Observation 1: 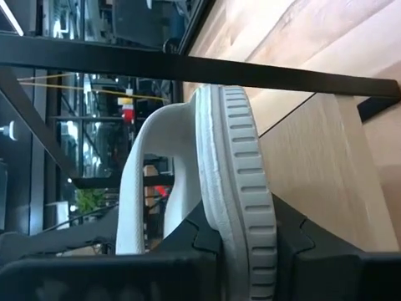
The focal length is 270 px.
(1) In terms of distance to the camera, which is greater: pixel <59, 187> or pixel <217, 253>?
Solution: Pixel <59, 187>.
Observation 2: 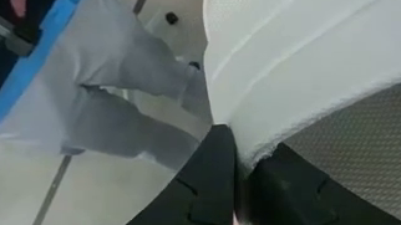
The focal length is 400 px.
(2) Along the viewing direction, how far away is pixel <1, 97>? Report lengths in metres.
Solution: 0.795 m.
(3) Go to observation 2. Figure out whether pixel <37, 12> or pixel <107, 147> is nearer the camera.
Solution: Pixel <37, 12>.
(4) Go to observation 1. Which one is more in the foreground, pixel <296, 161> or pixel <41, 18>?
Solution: Pixel <296, 161>.
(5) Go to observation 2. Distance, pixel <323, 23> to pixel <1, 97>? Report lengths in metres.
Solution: 0.812 m.
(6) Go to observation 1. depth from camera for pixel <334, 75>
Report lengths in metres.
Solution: 0.121 m.
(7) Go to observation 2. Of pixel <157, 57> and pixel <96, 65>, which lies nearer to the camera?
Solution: Pixel <96, 65>.
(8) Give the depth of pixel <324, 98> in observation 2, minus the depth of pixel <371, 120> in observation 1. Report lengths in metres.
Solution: -0.070 m.
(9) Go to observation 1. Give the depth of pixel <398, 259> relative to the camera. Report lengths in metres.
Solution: 0.033 m.
